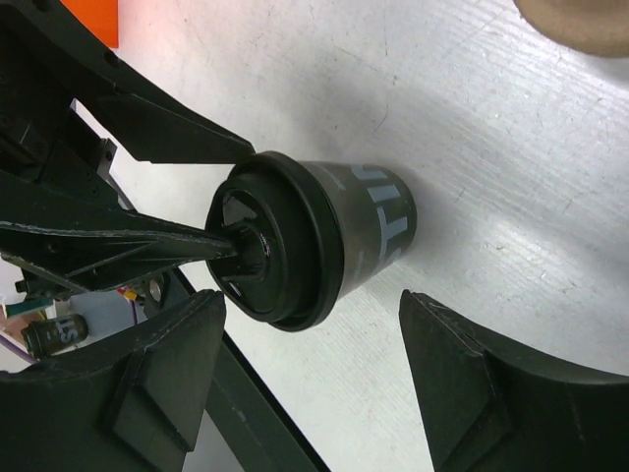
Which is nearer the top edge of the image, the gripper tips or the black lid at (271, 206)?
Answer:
the black lid at (271, 206)
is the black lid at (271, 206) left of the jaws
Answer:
yes
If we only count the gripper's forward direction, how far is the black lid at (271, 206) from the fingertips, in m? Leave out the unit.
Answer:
0.032
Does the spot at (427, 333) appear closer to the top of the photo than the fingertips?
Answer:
no
